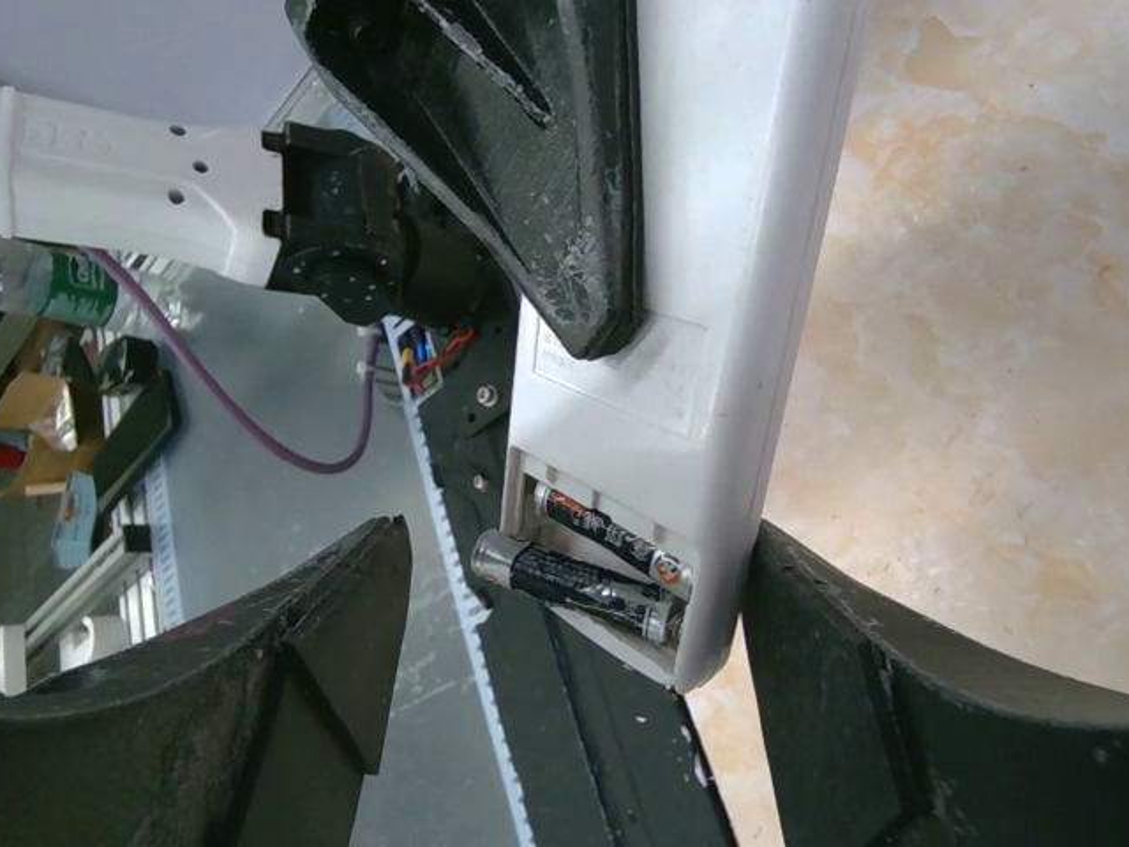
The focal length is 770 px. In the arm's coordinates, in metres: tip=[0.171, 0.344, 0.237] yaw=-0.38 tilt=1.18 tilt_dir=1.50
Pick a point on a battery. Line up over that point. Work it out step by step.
Battery: pixel (563, 581)
Going straight down, the gripper lands at: (567, 533)
Error right in the picture: about 0.000 m
Error up in the picture: about -0.009 m
Picture right, in the arm's axes = (cos(yaw), sin(yaw)) = (cos(-0.38), sin(-0.38)) = (0.929, -0.371)
Picture up, in the arm's axes = (-sin(yaw), cos(yaw)) = (0.371, 0.929)
Move = error right * picture right + error up * picture up = 0.000 * (0.929, -0.371) + (-0.009) * (0.371, 0.929) = (-0.003, -0.008) m
New position = tip + move = (0.171, 0.344) + (-0.003, -0.008) = (0.168, 0.336) m
Length of the move = sqrt((-0.003)^2 + (-0.008)^2) = 0.009 m
Lined up before the move (within 0.02 m)? 0.009 < 0.02, so yes
